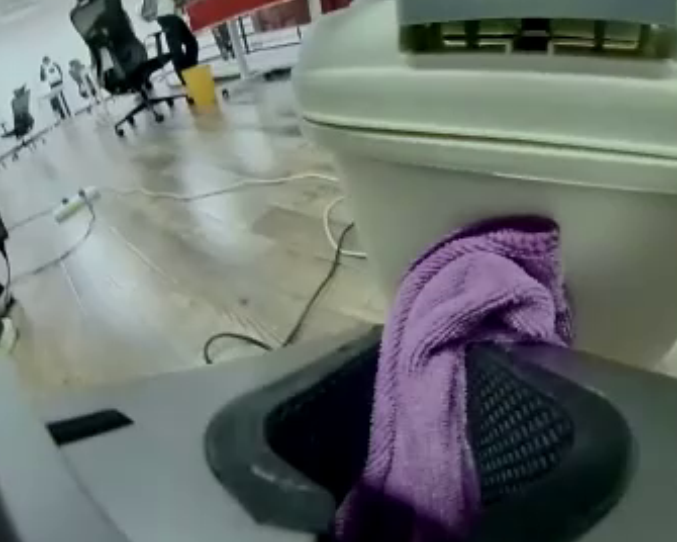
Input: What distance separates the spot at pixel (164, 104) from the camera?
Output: 245.7cm
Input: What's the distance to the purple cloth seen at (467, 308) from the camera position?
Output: 9.0cm
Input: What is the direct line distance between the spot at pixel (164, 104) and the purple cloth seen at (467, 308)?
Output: 323.3cm
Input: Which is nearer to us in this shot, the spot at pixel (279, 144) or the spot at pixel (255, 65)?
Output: the spot at pixel (279, 144)
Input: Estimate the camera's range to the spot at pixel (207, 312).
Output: 59.9cm
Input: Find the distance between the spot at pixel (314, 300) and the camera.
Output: 54.7cm
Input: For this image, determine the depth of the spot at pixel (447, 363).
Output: 9.2cm
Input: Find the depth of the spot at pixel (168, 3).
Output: 220.4cm
